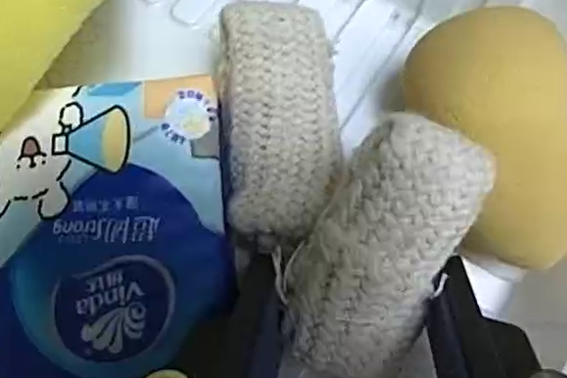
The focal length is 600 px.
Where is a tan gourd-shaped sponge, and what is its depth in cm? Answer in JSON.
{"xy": [509, 130], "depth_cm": 11.9}
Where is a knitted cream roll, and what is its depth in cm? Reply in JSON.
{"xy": [279, 120], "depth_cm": 12.3}
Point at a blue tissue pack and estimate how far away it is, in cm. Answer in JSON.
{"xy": [113, 267], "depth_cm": 10.6}
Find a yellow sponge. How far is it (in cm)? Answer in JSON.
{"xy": [0, 52], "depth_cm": 10.4}
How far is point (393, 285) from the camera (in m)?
0.10
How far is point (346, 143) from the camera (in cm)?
15.0
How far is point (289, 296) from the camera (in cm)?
11.1
